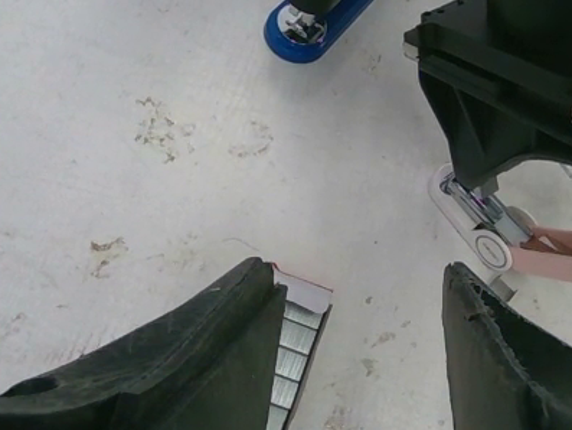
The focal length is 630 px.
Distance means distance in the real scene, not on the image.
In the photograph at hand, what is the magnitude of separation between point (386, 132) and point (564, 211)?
0.384ft

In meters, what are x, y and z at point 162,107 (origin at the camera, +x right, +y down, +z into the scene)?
(-0.063, -0.056, 0.335)

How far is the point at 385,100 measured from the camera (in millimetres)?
360

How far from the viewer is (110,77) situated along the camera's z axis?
0.336 m

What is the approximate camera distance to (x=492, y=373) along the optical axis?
79 mm

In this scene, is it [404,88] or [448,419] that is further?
[404,88]

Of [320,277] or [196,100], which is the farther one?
[196,100]

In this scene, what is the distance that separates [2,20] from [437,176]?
24.1 cm

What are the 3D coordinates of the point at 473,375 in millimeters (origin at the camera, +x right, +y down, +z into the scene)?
(29, 25, 93)

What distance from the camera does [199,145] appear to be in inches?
13.05

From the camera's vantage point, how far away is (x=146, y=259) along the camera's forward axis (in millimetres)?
307

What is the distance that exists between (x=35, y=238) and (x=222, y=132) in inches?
4.03

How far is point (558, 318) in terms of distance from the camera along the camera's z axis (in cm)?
33.0

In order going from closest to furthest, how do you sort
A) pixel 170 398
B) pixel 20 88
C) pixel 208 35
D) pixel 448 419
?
1. pixel 170 398
2. pixel 448 419
3. pixel 20 88
4. pixel 208 35

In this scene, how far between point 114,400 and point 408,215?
11.05 inches

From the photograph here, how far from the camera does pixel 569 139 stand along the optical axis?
20.2cm

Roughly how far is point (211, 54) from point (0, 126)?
11.0 centimetres

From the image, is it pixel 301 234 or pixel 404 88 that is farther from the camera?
pixel 404 88

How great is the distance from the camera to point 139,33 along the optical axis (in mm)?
348

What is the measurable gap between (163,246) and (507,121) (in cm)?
17.0

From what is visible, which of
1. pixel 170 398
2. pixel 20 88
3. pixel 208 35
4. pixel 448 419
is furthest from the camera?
pixel 208 35

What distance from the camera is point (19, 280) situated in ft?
0.969

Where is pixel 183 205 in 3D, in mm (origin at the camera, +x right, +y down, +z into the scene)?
(-49, -5, 319)
